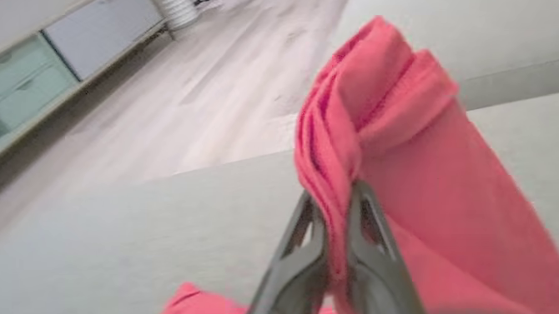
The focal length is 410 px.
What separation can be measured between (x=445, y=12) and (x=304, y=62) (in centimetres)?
113.1

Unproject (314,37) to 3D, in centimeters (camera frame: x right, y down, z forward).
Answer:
(16.6, -55.3, 189.5)

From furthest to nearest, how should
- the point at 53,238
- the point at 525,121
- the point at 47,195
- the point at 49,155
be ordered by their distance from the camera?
the point at 49,155
the point at 47,195
the point at 53,238
the point at 525,121

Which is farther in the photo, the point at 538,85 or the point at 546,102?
the point at 538,85

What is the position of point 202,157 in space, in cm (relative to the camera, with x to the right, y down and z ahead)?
(-25.1, 0.0, 141.3)

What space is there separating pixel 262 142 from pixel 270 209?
0.941 meters

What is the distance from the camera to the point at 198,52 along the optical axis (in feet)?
8.303

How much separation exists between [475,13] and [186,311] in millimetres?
533

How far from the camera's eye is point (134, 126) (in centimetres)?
195.2

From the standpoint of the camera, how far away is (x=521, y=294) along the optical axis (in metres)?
0.126

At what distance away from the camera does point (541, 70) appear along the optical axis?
1.447 feet

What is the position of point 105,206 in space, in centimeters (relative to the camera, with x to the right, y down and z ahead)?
(-21.2, 6.2, 53.6)

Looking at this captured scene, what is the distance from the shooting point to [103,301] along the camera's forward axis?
0.377m

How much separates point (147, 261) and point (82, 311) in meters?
0.066

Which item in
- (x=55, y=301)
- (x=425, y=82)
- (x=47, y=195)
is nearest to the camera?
(x=425, y=82)

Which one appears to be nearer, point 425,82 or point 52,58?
point 425,82

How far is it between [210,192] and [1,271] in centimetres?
28.3

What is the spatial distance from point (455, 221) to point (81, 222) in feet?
1.678

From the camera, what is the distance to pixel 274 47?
6.615 ft

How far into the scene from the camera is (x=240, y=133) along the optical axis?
1434 millimetres

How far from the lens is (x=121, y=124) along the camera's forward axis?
205.2 cm

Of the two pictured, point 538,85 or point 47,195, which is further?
point 47,195

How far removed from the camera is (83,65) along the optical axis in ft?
7.858
